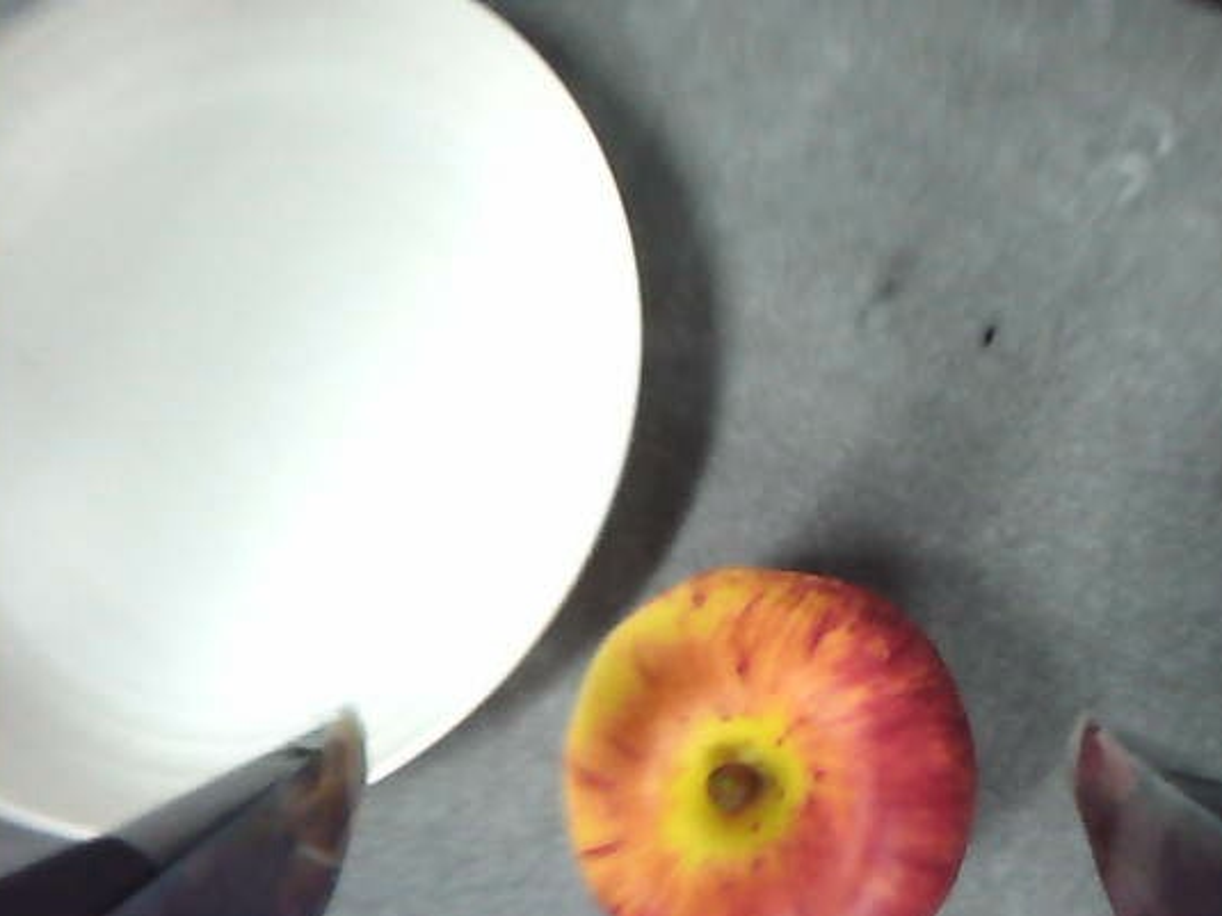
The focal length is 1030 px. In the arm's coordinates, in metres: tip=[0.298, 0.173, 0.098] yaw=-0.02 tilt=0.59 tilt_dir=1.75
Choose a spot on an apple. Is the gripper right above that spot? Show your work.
Apple: pixel (770, 782)
Spot straight below the gripper: (744, 746)
Gap right in the picture ~ 0.004 m
Gap up in the picture ~ -0.005 m
Picture right, in the arm's axes = (cos(yaw), sin(yaw)) = (cos(-0.02), sin(-0.02)) = (1.000, -0.020)
Picture up, in the arm's axes = (-sin(yaw), cos(yaw)) = (0.020, 1.000)
Move = gap right * picture right + gap up * picture up = 0.004 * (1.000, -0.020) + (-0.005) * (0.020, 1.000) = (0.004, -0.005) m
Goal = tip + move = (0.298, 0.173) + (0.004, -0.005) = (0.302, 0.168) m
Length of the move = sqrt(0.004**2 + (-0.005)**2) = 0.006 m
Lined up (within 0.02 m)? 0.006 < 0.02, so yes
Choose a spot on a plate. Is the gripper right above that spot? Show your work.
Plate: pixel (263, 387)
Spot straight below the gripper: (744, 746)
Gap right in the picture ~ -0.123 m
Gap up in the picture ~ 0.085 m
Picture right, in the arm's axes = (cos(yaw), sin(yaw)) = (cos(-0.02), sin(-0.02)) = (1.000, -0.020)
Picture up, in the arm's axes = (-sin(yaw), cos(yaw)) = (0.020, 1.000)
Move = gap right * picture right + gap up * picture up = -0.123 * (1.000, -0.020) + 0.085 * (0.020, 1.000) = (-0.121, 0.087) m
Goal = tip + move = (0.298, 0.173) + (-0.121, 0.087) = (0.177, 0.260) m
Length of the move = sqrt((-0.121)**2 + 0.087**2) = 0.149 m
Lined up (within 0.02 m)? 0.149 >= 0.02, so no
